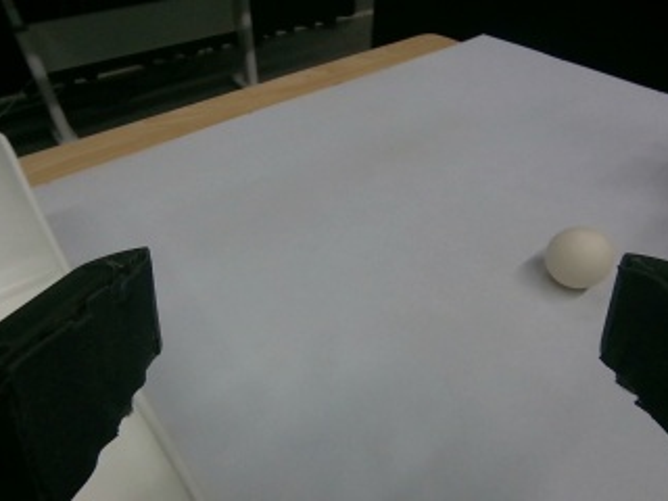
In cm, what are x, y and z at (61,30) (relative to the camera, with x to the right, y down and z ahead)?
(-86.6, -70.0, 143.7)

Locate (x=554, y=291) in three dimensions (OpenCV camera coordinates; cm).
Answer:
(14.6, 2.7, 29.8)

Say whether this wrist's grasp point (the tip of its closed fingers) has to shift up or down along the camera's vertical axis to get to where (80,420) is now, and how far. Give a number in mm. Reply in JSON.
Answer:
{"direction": "down", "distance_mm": 17}

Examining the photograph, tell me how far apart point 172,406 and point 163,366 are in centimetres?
2.6

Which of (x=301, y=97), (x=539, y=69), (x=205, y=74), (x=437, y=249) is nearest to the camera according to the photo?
(x=437, y=249)

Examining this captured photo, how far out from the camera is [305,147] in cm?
42.6

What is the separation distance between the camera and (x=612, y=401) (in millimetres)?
240

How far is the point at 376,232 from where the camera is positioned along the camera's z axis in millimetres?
338

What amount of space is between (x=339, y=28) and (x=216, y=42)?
84.3 centimetres

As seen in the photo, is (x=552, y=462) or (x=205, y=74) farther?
(x=205, y=74)

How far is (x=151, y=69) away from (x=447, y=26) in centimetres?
146.4

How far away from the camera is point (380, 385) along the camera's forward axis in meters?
0.25

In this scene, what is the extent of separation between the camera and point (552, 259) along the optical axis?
0.29 metres

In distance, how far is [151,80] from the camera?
203.2 centimetres

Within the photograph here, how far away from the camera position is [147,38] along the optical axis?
163.3 cm

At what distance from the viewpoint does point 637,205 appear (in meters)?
0.37

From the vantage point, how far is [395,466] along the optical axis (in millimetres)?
214

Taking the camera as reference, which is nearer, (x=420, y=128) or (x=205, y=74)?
(x=420, y=128)

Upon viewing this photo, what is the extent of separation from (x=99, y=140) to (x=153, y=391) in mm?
316

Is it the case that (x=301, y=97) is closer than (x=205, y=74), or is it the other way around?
(x=301, y=97)

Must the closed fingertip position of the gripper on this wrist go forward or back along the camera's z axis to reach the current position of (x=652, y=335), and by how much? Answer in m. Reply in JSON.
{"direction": "back", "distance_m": 0.042}

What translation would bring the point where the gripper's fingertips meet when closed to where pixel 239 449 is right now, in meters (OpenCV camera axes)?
(-0.057, 0.089, 0.106)

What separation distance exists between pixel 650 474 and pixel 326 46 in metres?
2.48

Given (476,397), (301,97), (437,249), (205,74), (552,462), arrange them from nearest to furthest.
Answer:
(552,462) < (476,397) < (437,249) < (301,97) < (205,74)

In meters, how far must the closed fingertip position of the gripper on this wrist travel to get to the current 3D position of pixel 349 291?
0.18

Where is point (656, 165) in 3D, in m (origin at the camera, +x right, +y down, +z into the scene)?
(0.297, -0.078, 0.411)

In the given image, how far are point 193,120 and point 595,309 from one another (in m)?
0.42
